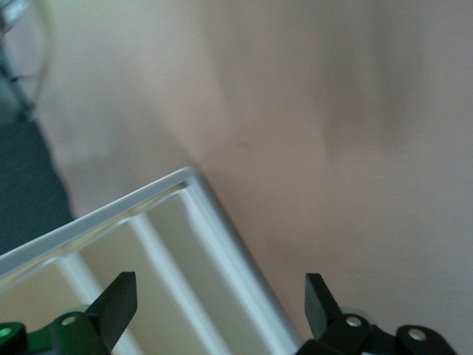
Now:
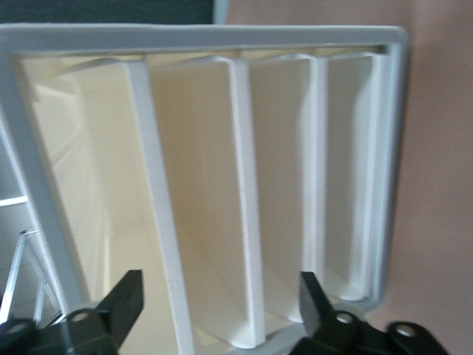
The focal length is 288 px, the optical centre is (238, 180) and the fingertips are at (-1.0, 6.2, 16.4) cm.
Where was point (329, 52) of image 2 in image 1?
[146, 204]
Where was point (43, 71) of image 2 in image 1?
out of view
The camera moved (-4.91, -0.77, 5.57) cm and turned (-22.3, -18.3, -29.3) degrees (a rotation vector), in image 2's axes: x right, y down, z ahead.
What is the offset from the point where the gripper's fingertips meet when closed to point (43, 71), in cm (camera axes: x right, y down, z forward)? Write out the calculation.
Same point in image 1: out of view, so can't triangulate
Depth by eye ≈ 16.5 cm
Right of the camera ≈ -11.4 cm
Down from the camera ≈ -6.4 cm
Offset = (right, down, depth) − fingertips = (-11.4, -6.4, 16.5) − (-1.0, 6.2, 16.4) = (-10.4, -12.6, 0.1) cm
Would closing now pinch that exact spot? no
